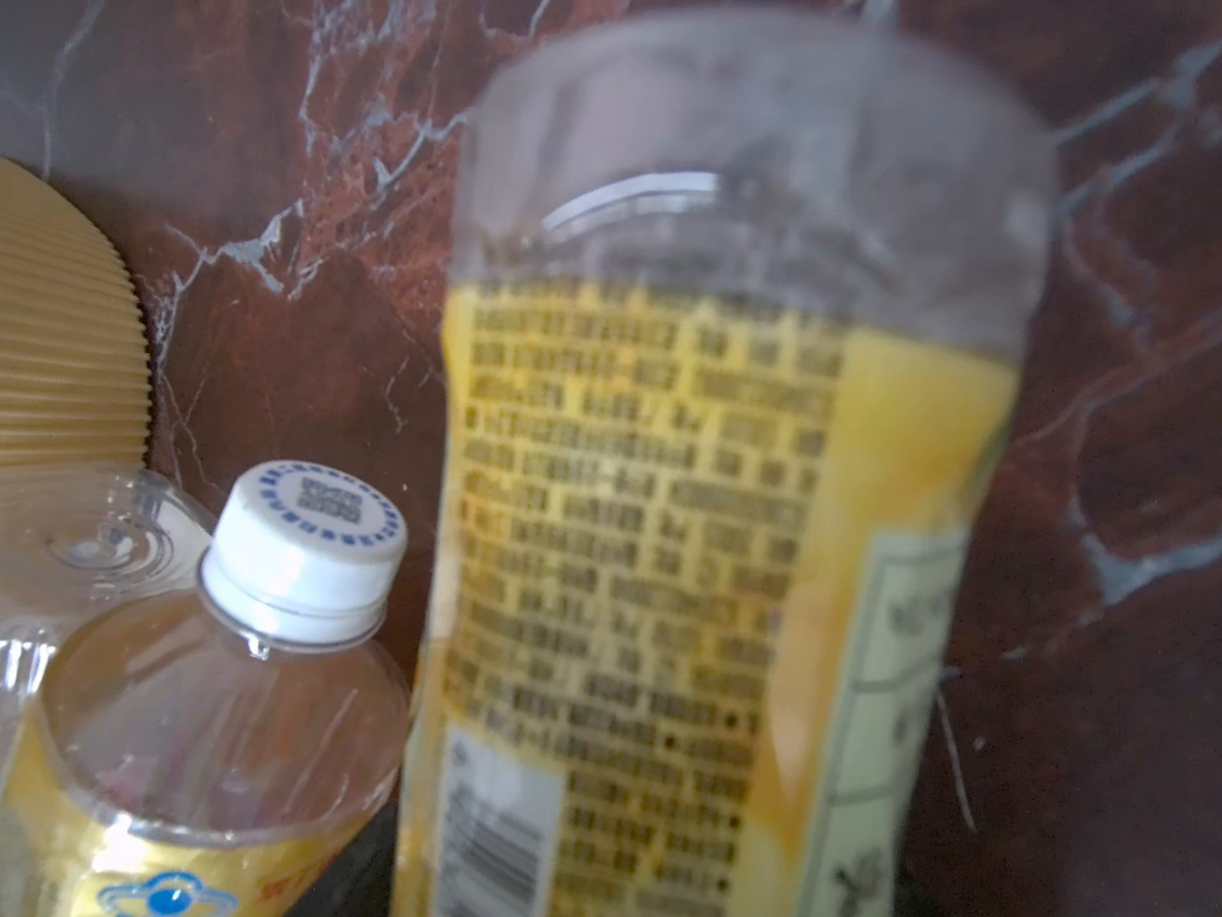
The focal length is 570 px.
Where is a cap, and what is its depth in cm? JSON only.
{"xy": [301, 562], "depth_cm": 9.3}
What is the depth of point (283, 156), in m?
0.150
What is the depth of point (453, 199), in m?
0.125
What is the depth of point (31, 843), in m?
0.091
